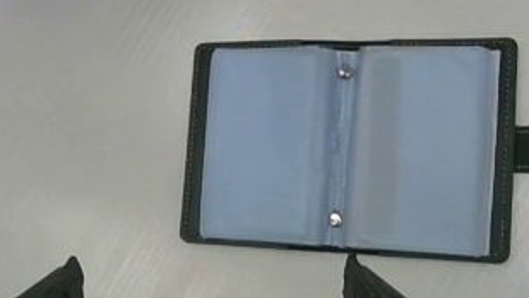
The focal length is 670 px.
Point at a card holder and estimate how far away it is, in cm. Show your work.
Pixel: (384, 148)
Edge pixels: (382, 253), (396, 41)
Span in pixels = sqrt((396 - 382)**2 + (253 - 41)**2) = 212 px
True span ~ 10.2 cm
Depth = focal length * true span / span in pixels = 670 * 10.2 / 212 = 32.2 cm
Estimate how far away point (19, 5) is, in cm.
39.5
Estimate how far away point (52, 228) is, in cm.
37.4
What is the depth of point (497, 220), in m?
0.303
